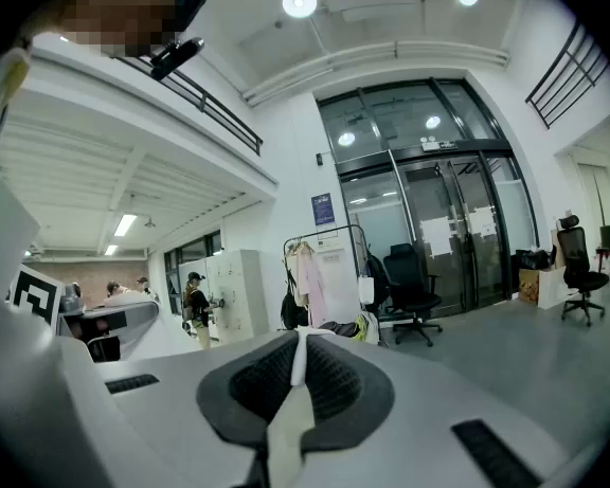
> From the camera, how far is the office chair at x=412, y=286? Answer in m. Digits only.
2.033
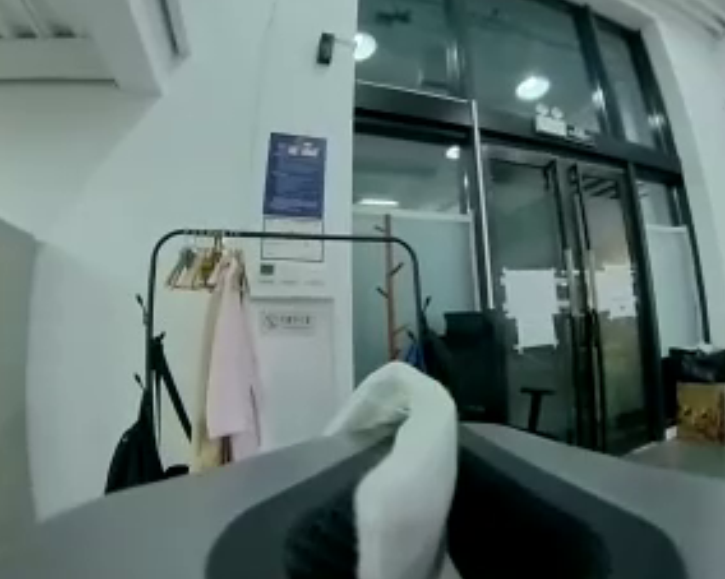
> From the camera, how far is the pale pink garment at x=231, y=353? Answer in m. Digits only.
1.259
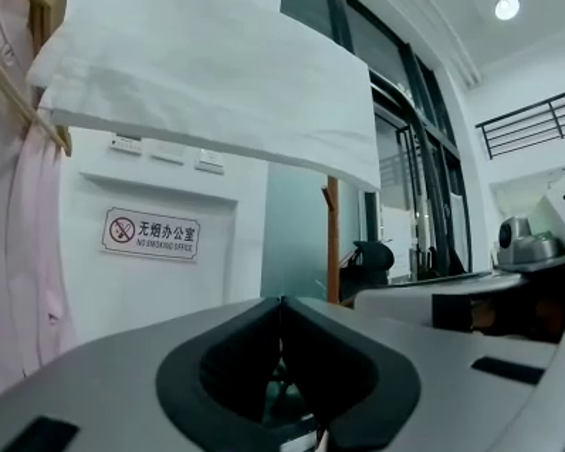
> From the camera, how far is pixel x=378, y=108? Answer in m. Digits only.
1.589
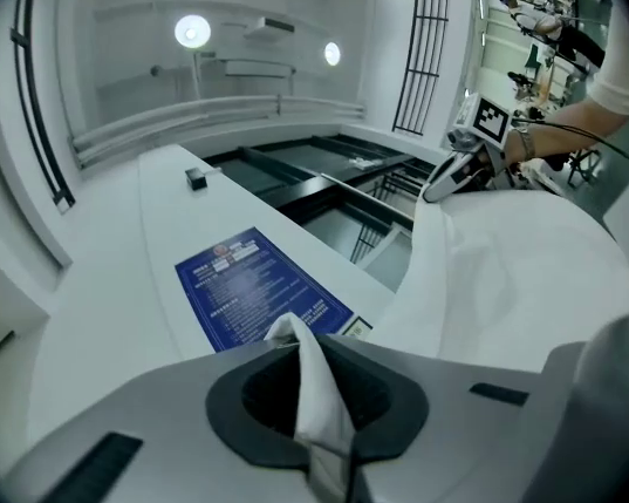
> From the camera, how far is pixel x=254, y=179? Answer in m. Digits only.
2.055
